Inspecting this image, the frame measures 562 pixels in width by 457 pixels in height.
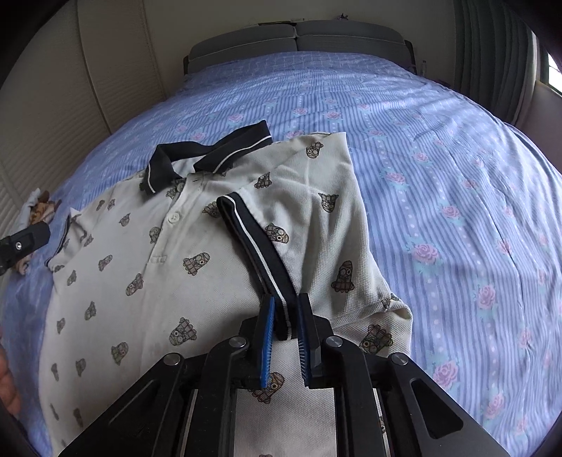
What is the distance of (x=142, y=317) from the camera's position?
0.438 feet

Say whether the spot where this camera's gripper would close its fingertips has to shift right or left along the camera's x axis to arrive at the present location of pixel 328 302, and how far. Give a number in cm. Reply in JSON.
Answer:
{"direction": "right", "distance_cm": 2.4}

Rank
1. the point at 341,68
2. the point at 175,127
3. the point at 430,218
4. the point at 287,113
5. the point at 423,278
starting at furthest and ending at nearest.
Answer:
the point at 341,68 → the point at 175,127 → the point at 287,113 → the point at 430,218 → the point at 423,278

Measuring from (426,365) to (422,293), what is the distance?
0.048 metres

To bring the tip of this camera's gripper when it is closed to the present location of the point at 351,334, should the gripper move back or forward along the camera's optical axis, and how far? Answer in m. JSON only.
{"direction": "back", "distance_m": 0.019}

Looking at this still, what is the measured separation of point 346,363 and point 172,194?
0.228 meters

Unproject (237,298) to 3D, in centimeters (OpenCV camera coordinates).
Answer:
(-3.0, 3.7, 13.5)

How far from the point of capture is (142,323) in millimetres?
131

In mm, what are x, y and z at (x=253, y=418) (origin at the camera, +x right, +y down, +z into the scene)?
(-17, 99, 91)

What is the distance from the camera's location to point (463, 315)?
103 millimetres

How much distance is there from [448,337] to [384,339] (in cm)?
5.0

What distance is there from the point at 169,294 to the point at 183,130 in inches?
11.93

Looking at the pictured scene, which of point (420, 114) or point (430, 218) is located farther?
point (420, 114)

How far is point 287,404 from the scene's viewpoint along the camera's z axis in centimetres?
9.4

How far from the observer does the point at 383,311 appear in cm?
10.9

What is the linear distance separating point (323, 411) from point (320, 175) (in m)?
0.175

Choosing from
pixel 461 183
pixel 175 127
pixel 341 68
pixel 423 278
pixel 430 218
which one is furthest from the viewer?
pixel 341 68

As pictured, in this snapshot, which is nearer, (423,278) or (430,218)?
(423,278)

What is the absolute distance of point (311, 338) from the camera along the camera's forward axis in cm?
7.8

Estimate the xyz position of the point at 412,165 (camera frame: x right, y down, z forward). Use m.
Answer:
(0.140, -0.084, 0.196)

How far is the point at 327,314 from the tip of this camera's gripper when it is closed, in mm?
28

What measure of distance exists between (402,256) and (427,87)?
0.951 meters

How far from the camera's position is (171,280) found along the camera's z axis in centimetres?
14.9

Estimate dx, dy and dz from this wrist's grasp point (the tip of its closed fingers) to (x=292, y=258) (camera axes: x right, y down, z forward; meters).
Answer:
(0.004, -0.026, 0.013)

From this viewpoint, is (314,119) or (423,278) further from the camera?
(314,119)

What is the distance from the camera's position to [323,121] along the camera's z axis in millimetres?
256

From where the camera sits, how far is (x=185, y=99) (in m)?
0.587
